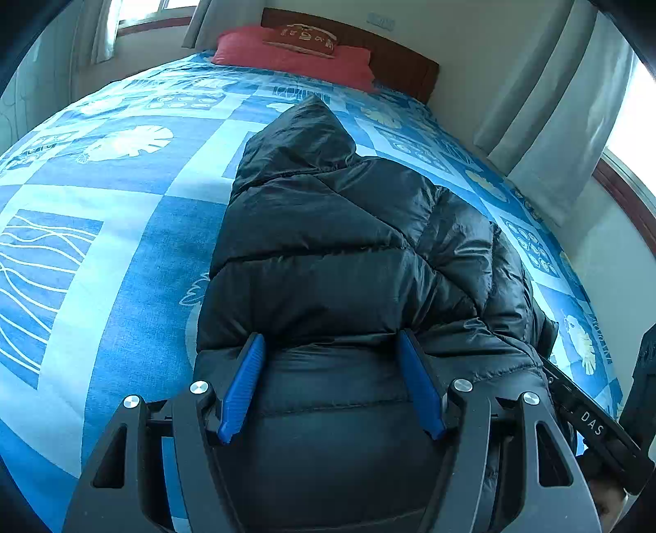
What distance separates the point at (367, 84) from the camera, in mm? 953 millimeters
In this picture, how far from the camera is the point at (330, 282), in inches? 4.3 inches
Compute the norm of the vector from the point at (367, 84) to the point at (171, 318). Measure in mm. 1285 millimeters
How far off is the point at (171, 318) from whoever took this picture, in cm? 13.2 centimeters
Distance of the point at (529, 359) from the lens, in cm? 10.2 centimeters
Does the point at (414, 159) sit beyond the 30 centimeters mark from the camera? yes
